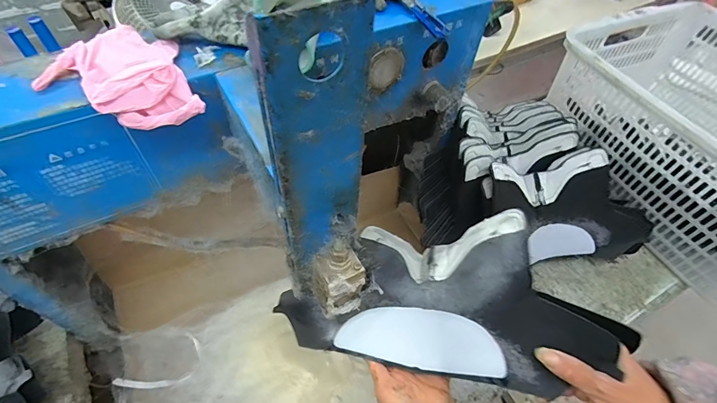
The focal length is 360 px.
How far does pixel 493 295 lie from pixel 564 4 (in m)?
1.256

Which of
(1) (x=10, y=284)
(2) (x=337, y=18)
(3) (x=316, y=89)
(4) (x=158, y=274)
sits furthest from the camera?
(4) (x=158, y=274)

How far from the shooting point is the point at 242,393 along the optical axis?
574 mm

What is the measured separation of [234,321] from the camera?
63.4 centimetres

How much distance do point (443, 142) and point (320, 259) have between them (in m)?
0.415

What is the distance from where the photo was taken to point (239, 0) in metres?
0.374

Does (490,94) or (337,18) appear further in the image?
(490,94)

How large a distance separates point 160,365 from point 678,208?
0.904 m

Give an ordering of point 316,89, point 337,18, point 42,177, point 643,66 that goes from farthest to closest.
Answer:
1. point 643,66
2. point 42,177
3. point 316,89
4. point 337,18

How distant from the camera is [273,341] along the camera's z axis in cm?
62.1

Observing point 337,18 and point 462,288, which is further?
point 462,288

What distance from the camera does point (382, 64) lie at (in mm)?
458

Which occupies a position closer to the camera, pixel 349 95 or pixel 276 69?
pixel 276 69

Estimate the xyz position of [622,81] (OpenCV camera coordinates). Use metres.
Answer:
(0.444, -0.201, 0.641)

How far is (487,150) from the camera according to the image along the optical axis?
0.611 m

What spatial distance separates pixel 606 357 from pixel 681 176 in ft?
1.528

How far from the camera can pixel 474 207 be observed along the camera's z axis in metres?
0.598

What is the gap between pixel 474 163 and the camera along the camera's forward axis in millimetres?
582

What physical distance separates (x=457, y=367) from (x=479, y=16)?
1.413 ft

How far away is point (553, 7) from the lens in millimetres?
1245

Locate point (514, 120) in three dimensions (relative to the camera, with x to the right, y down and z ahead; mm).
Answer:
(298, -155, 717)

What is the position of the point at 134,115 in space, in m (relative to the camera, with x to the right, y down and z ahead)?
(-0.208, -0.079, 0.329)

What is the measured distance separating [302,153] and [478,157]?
0.442m
